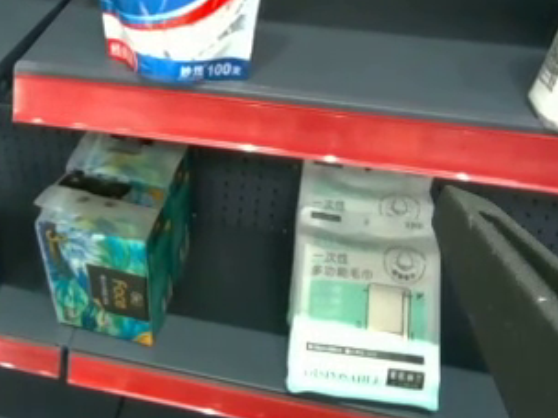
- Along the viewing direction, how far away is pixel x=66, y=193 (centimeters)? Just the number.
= 61.3
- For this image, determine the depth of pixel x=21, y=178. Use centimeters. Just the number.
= 81.7
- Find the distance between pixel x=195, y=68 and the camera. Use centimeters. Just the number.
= 46.2
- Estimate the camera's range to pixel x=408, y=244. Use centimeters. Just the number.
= 76.0
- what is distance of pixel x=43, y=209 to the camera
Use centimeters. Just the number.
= 60.4
